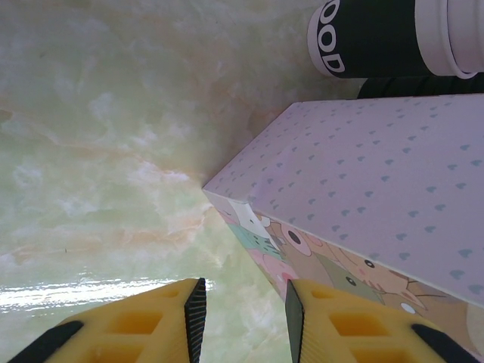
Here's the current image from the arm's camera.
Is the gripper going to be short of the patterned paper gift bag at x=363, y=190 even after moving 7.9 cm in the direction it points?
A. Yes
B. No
B
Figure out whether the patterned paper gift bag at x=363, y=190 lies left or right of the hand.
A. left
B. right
B
